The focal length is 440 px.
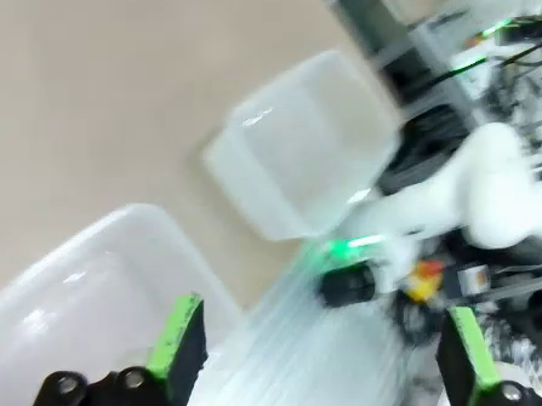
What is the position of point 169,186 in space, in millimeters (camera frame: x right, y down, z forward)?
(-135, -22, 573)

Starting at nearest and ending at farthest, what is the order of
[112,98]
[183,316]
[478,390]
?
[478,390] < [183,316] < [112,98]

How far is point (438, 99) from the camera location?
5.837 ft

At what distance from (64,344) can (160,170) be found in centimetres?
25.6

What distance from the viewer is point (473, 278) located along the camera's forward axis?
1037 mm

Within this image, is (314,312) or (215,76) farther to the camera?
(314,312)

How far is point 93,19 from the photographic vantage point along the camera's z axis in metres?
0.568

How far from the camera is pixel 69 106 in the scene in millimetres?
516

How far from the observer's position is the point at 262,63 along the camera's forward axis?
74.9 cm

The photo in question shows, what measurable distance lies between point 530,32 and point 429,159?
5.568 ft

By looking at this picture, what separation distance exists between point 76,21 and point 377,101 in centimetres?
64.9

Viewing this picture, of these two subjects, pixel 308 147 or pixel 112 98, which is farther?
pixel 308 147

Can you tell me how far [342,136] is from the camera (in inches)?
32.37

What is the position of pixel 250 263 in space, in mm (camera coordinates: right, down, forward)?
(-29, 85, 615)

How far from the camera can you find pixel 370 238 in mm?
905

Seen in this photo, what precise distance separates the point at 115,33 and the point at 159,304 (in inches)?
15.23

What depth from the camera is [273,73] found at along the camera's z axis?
2.486 ft

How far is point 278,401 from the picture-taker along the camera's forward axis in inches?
28.88

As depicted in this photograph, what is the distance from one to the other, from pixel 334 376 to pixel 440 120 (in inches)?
58.39

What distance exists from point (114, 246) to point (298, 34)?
0.567m

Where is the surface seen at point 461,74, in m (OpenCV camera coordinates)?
(0.792, -0.542, 1.672)

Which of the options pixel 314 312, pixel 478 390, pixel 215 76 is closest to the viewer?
pixel 478 390

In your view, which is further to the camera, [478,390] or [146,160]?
[146,160]
